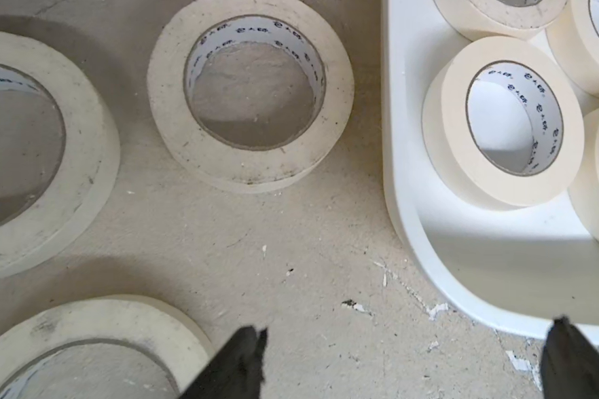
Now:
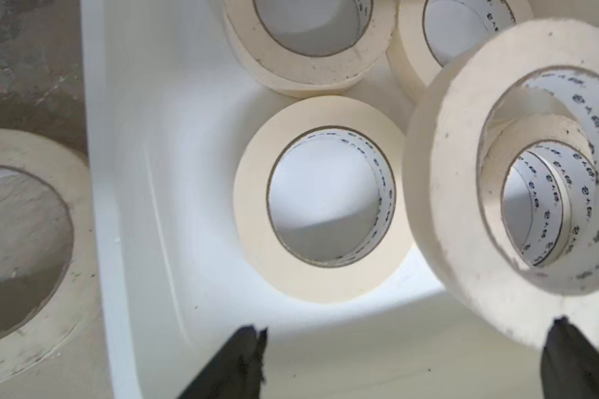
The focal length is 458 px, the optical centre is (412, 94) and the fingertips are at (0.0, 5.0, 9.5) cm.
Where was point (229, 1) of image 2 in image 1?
out of view
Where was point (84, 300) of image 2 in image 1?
[328, 140]
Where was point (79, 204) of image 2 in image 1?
[333, 64]
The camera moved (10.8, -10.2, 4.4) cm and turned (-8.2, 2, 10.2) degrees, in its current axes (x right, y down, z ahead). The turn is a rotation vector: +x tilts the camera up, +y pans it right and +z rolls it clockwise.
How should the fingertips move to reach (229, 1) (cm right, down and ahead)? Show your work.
Match in image 1: out of view, so can't triangulate
Estimated depth ~ 28.8 cm
Right of the camera ~ -11.5 cm
Down from the camera ~ -5.5 cm
Offset = (right, down, depth) - fingertips = (-11.5, -5.5, 28.8) - (0.0, 5.0, 9.5) = (-11.5, -10.5, 19.3) cm
Between the fingers? no
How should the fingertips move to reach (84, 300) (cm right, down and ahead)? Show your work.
Match in image 1: (328, 140)
Lens distortion: small
With the camera's turn undone = (328, 140) rotated by (8.2, -2, -10.2) degrees = (316, 90)
Parallax in x = 316 - 84 = 232 px
Pixels from centre = 316 - 412 = -96 px
Depth = (focal length * move right - pixels from centre * move ahead) / parallax = (458 * 10.8 - (-96) * 4.4) / 232 = (4946.4 - (-422.4)) / 232 = 5368.8 / 232 = 23.1 cm
Right of the camera ~ -16.6 cm
Down from the camera ~ 9.8 cm
Offset = (right, down, depth) - fingertips = (-16.6, 9.8, 23.1) - (0.0, 5.0, 9.5) = (-16.6, 4.8, 13.6) cm
Between the fingers? no
